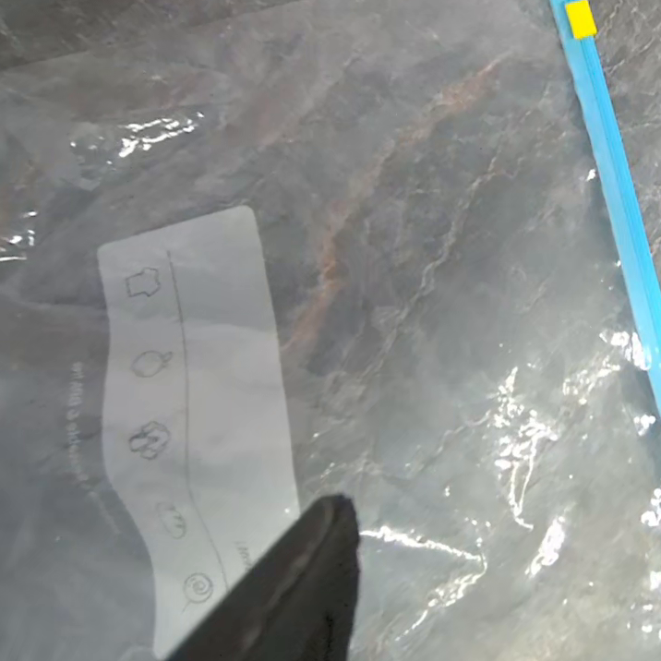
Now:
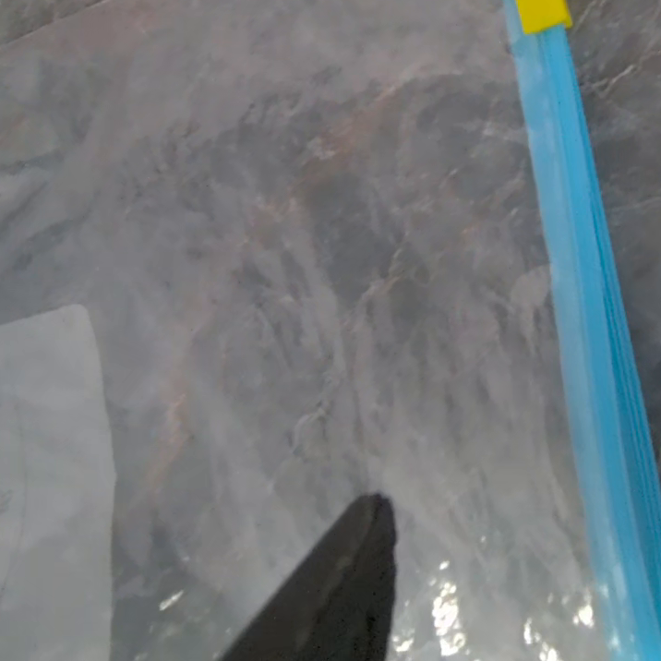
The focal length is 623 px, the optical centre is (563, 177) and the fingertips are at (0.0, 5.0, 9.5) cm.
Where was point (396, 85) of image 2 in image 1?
[491, 65]
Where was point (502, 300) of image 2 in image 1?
[561, 183]
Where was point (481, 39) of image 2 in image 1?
[541, 43]
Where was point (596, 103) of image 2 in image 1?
[608, 78]
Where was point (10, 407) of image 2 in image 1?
[186, 276]
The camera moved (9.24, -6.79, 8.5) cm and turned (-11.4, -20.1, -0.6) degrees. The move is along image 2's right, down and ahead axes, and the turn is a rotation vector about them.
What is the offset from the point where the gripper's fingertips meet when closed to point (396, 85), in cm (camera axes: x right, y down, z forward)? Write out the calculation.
In image 1: (491, 65)
Lens distortion: small
Corrected for the turn = (491, 65) rotated by (11.4, 20.1, 0.6) degrees = (718, -75)
Shift in x = 718 − 396 = 322 px
Pixels from centre = 718 − 563 = 155 px
Depth = (focal length × move right − pixels from centre × move ahead) / shift = (623 × 9.24 − 155 × 8.5) / 322 = (5756.52 − 1317.5) / 322 = 4439.02 / 322 = 13.8 cm
Right of the camera = (x − centre x) × depth / focal length = (396 − 563) × 13.8 / 623 = -3.7 cm
Down from the camera = (y − centre y) × depth / focal length = (85 − 177) × 13.8 / 623 = -2.0 cm
Offset = (right, down, depth) − fingertips = (-3.7, -2.0, 13.8) − (0.0, 5.0, 9.5) = (-3.7, -7.0, 4.3) cm
Would the fingertips close on that exact spot? no
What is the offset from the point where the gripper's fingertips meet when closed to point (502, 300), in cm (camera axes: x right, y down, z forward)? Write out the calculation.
In image 1: (561, 183)
Lens distortion: small
Corrected for the turn = (561, 183) rotated by (11.4, 20.1, 0.6) degrees = (792, 54)
Shift in x = 792 − 502 = 290 px
Pixels from centre = 792 − 563 = 229 px
Depth = (focal length × move right − pixels from centre × move ahead) / shift = (623 × 9.24 − 229 × 8.5) / 290 = (5756.52 − 1946.5) / 290 = 3810.02 / 290 = 13.1 cm
Right of the camera ≈ -1.3 cm
Down from the camera ≈ 2.4 cm
Offset = (right, down, depth) − fingertips = (-1.3, 2.4, 13.1) − (0.0, 5.0, 9.5) = (-1.3, -2.6, 3.6) cm
Would the fingertips close on that exact spot? no
